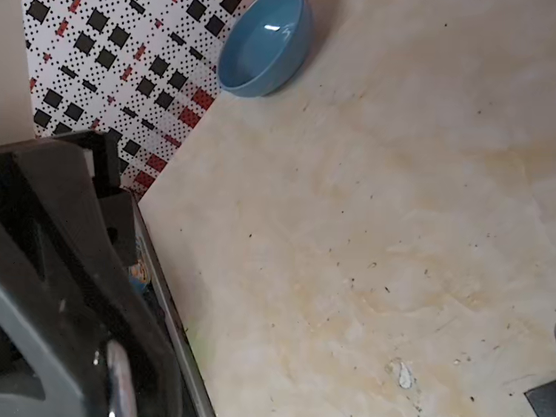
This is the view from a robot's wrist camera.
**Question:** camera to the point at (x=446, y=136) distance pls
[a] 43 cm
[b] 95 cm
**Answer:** [a]

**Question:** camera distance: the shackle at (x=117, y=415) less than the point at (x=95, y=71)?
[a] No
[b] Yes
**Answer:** [b]

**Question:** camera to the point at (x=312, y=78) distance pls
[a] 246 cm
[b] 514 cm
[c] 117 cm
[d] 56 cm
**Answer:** [d]

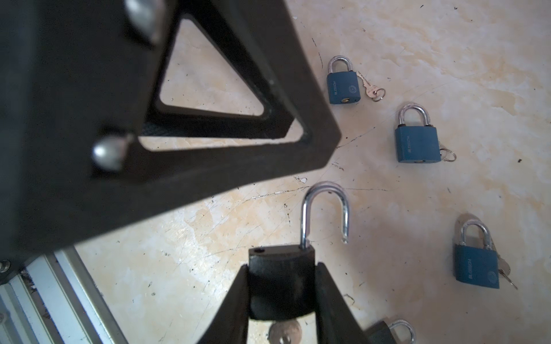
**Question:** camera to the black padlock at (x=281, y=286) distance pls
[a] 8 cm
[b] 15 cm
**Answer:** [a]

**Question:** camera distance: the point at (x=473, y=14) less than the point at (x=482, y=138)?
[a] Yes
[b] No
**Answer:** [b]

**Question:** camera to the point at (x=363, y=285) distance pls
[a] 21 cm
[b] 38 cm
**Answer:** [a]

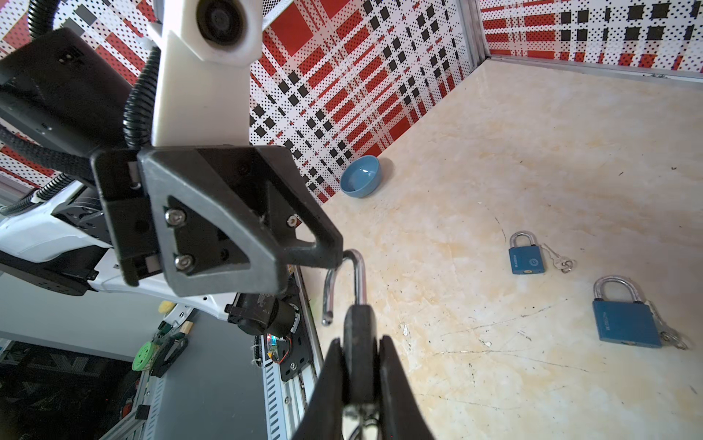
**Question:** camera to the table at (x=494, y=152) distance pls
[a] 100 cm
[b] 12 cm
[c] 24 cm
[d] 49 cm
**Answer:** [d]

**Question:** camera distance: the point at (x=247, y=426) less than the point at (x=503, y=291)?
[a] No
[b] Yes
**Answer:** [a]

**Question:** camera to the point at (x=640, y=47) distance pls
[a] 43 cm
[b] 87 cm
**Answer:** [a]

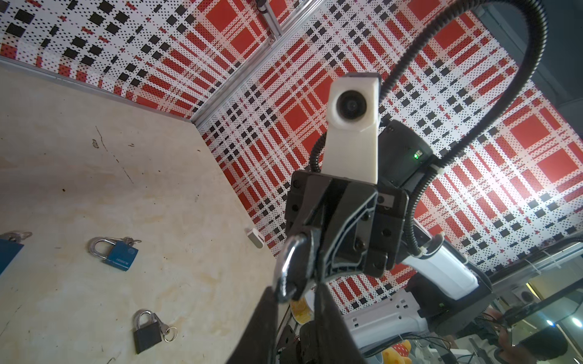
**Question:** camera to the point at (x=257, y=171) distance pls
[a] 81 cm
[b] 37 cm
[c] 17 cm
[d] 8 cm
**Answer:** [a]

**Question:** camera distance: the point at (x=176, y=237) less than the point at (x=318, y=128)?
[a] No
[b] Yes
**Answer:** [b]

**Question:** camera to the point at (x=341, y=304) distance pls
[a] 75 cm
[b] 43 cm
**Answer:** [a]

